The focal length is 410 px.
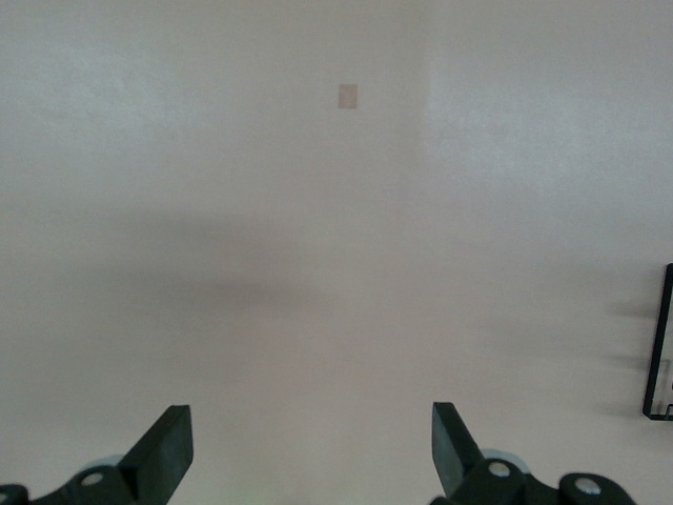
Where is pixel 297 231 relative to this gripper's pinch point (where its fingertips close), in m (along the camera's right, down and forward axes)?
(-0.047, -0.096, 0.387)

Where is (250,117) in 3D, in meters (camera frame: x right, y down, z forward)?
(-0.115, -0.180, 0.523)

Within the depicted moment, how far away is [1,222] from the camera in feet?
1.853

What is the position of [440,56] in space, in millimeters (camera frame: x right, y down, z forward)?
(123, -247, 499)

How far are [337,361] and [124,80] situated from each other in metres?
0.471

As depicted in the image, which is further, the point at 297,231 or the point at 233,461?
the point at 233,461

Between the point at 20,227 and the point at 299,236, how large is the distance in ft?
1.288

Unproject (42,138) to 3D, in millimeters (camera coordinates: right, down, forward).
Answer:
(-397, -158, 539)

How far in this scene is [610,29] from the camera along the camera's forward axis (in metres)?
0.485

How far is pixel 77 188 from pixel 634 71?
73.2 centimetres

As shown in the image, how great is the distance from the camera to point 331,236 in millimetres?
551

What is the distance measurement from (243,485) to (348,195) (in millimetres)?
482

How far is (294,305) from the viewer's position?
573 mm

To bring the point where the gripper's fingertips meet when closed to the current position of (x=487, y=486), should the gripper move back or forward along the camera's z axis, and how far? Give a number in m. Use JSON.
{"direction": "back", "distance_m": 0.067}

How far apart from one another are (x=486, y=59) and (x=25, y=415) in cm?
83.7

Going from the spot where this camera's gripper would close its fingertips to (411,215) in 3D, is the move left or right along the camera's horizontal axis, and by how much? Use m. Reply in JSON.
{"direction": "right", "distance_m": 0.106}

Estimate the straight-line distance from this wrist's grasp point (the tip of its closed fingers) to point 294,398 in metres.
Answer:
0.466

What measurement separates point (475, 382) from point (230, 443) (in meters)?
0.381

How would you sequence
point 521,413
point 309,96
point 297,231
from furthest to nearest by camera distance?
1. point 521,413
2. point 297,231
3. point 309,96

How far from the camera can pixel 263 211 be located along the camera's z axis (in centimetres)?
54.8

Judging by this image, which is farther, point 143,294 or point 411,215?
point 143,294

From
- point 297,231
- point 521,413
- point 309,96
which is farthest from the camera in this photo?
point 521,413

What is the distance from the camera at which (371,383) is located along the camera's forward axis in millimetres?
593

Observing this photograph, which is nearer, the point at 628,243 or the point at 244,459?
the point at 628,243

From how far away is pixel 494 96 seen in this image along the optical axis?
1.659 feet

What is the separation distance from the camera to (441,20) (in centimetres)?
49.0

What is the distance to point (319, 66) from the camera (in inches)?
19.96
